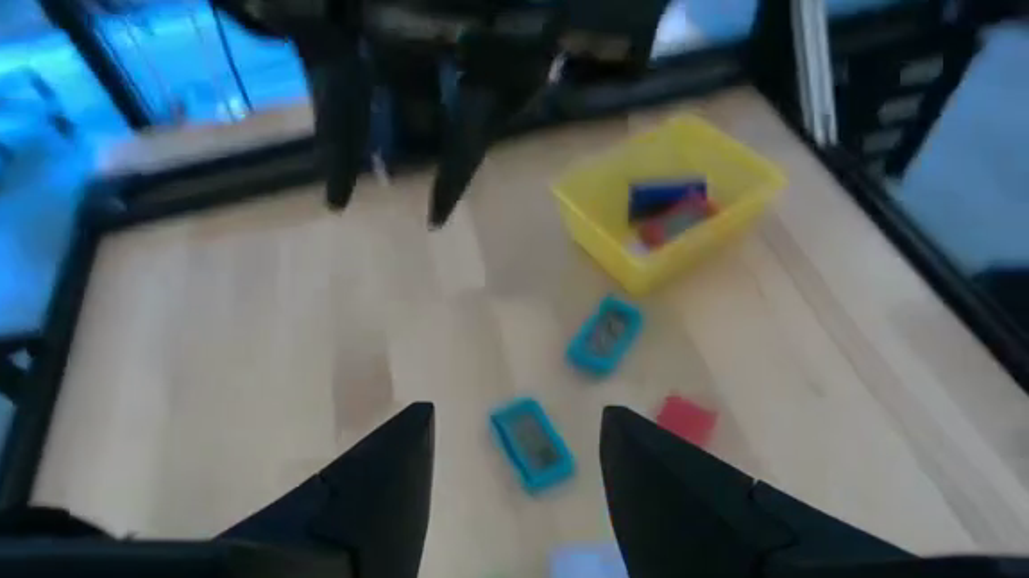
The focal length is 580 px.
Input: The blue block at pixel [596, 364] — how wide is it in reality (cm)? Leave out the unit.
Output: 3.6
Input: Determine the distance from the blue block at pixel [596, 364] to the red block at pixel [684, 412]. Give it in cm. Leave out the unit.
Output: 6.9
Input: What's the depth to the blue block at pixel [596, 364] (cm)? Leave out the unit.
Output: 42.6
